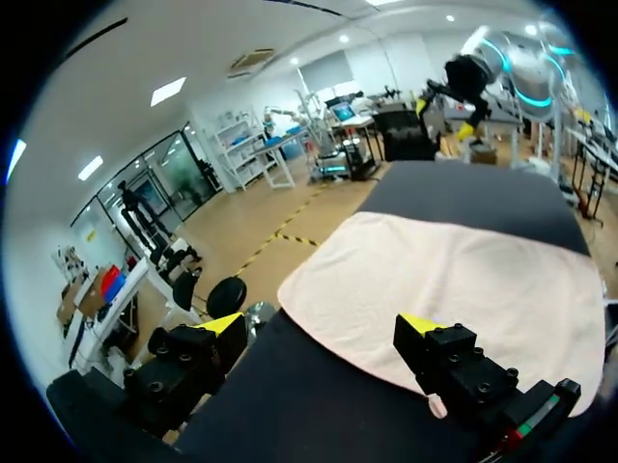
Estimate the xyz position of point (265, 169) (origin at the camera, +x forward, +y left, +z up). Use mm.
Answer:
(3106, 852, 1141)

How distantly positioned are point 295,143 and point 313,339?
14.720ft

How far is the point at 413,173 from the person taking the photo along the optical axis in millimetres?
612

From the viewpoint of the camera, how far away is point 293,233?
6.506 feet

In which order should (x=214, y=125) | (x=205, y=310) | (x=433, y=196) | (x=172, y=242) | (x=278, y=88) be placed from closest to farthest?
(x=433, y=196) → (x=205, y=310) → (x=172, y=242) → (x=214, y=125) → (x=278, y=88)

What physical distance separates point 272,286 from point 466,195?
4.604ft

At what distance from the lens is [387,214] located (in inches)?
19.01

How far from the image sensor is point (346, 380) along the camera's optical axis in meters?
0.236

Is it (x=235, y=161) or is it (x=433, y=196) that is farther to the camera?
(x=235, y=161)

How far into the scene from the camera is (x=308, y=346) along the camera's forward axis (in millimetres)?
300

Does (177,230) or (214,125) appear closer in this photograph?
(214,125)

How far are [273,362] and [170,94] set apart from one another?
350.1 centimetres

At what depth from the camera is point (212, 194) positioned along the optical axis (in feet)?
14.596

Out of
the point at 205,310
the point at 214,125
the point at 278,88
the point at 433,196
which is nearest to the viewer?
the point at 433,196

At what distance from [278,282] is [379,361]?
4.501 feet

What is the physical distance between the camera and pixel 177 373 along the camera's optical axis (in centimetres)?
4.5

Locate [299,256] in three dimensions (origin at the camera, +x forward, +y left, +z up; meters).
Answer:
(1.689, 0.147, -0.137)

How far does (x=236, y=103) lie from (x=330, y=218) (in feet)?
10.682

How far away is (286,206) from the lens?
2.501m

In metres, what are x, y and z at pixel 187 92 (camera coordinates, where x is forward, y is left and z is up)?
(2.228, 2.181, 2.482)

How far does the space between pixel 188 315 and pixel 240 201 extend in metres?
2.403

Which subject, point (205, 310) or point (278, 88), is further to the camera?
point (278, 88)

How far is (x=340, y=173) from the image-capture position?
2.460 metres
